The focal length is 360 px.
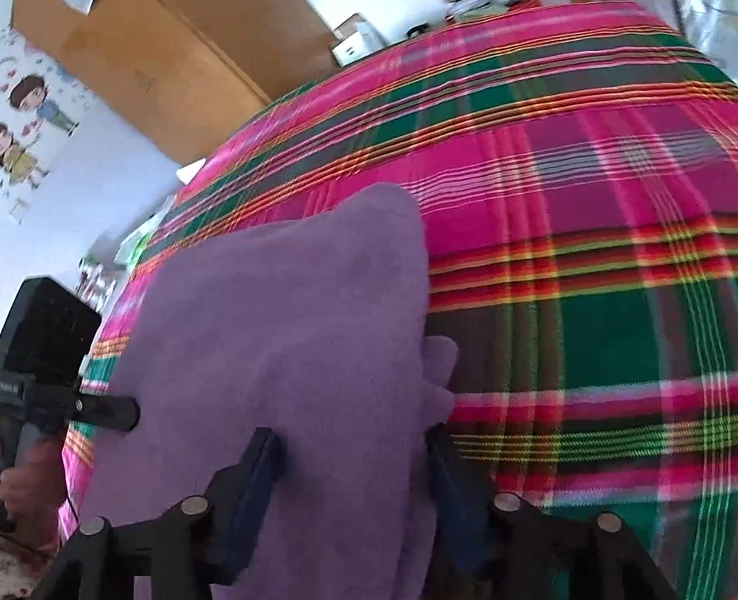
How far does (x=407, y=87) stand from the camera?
12.57 inches

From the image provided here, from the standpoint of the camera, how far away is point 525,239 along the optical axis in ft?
0.505

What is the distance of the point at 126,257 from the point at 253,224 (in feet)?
2.956

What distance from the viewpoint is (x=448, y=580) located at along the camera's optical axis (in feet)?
0.305

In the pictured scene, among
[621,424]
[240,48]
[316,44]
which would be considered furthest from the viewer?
[316,44]

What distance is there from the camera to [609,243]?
12.8cm

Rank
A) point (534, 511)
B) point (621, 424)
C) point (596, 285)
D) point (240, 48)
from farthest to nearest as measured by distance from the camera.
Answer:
1. point (240, 48)
2. point (596, 285)
3. point (621, 424)
4. point (534, 511)

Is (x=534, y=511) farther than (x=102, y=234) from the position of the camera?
No

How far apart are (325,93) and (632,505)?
52.6cm

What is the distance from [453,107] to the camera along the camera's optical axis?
0.253 metres

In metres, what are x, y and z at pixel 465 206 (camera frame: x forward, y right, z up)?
(0.185, 0.052, 0.051)

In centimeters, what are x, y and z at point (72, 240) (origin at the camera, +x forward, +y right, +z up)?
(122.9, -135.2, 32.3)

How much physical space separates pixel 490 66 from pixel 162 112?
59.91 inches

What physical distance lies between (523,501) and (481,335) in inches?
3.10

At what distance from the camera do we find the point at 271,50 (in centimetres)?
104.9

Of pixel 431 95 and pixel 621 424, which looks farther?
pixel 431 95

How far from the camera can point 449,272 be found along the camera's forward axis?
167mm

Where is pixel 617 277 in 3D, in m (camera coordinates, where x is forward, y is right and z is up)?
(0.120, 0.100, 0.012)

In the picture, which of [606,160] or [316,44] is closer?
[606,160]

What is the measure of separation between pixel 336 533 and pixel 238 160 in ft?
1.645

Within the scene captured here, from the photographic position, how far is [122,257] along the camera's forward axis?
3.084ft

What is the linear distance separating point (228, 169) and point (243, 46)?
870mm

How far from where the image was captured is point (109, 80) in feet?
3.458
